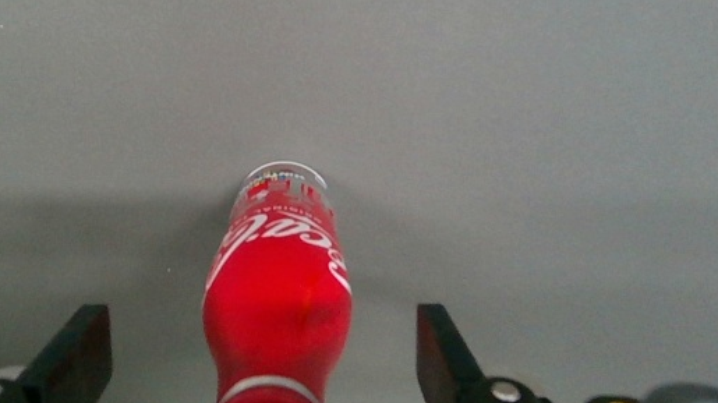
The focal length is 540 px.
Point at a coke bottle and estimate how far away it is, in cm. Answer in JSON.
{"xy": [275, 321], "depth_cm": 14.5}
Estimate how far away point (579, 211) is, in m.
0.295
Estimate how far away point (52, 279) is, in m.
0.293
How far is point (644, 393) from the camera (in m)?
0.313
